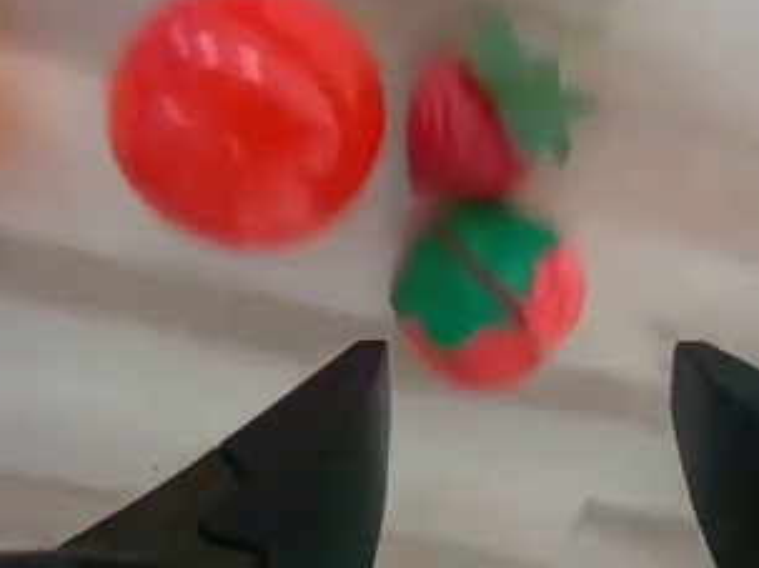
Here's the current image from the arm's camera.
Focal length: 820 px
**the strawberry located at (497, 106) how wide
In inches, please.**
About 1.7 inches.

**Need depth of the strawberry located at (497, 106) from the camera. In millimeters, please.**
About 169 millimeters.

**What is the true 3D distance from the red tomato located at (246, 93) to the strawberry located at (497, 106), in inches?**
About 2.0 inches.

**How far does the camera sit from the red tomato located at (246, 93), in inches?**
About 6.0 inches.

